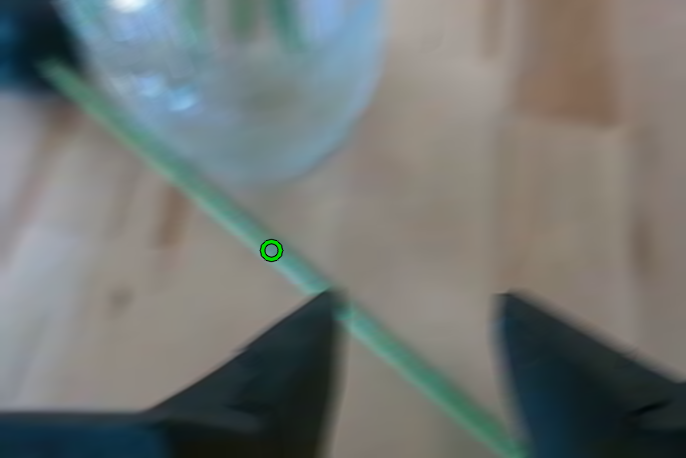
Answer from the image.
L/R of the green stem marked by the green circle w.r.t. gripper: left
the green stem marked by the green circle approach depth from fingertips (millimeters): 35
